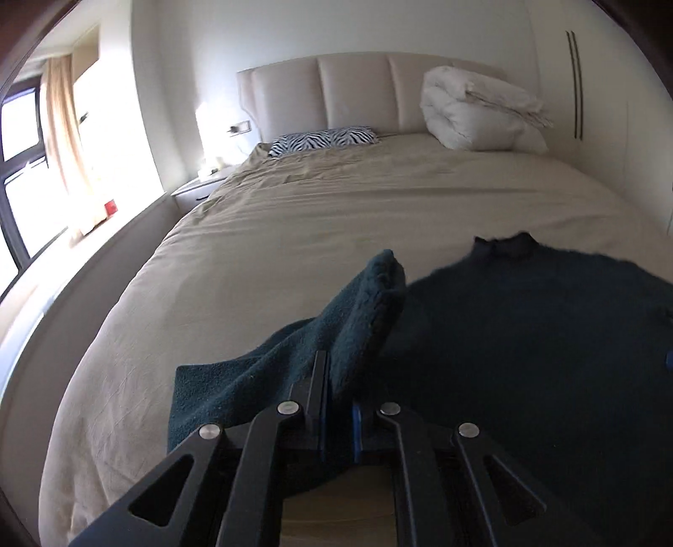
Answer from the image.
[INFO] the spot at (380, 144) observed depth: 42.6 inches
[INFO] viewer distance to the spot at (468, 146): 35.0 inches
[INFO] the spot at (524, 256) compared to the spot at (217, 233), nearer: The spot at (524, 256)
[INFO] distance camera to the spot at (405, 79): 43.3 inches
